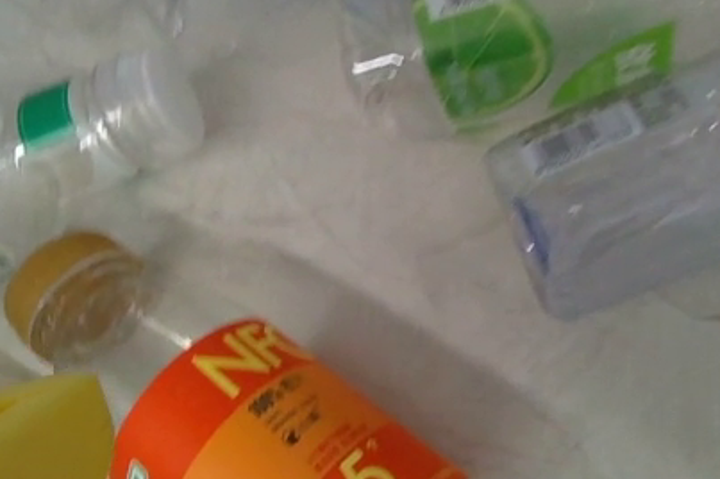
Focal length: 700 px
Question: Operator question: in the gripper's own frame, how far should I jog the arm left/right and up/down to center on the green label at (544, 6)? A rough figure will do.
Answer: right: 3 cm; up: 2 cm

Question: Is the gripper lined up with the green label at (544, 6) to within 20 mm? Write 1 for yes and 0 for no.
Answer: 0

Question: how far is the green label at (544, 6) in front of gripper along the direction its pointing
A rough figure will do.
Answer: approximately 12 cm

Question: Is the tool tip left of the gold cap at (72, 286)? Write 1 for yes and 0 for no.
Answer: 0

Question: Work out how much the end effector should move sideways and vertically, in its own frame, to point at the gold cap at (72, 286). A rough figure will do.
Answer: left: 12 cm; down: 6 cm

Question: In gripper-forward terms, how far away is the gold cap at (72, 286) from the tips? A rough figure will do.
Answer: approximately 10 cm

